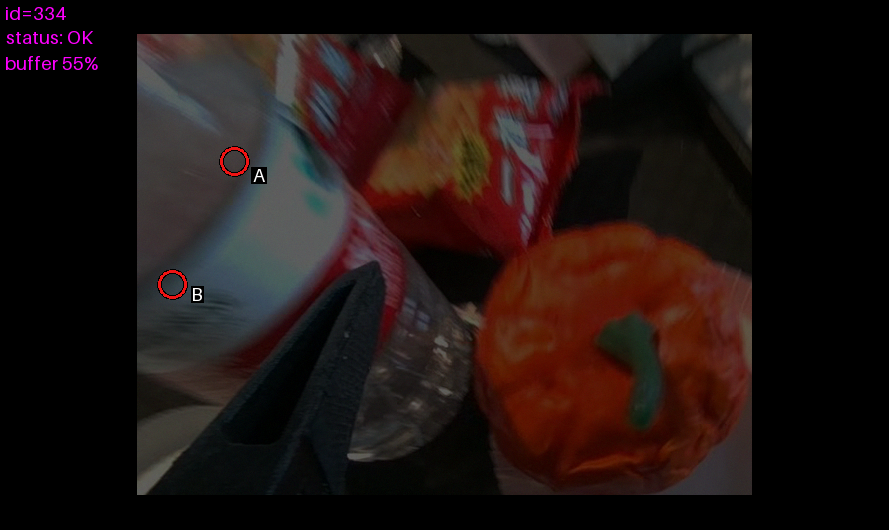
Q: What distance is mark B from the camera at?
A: ~0.106 m
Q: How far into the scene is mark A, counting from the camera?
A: ~0.105 m
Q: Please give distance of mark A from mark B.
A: ~0.024 m
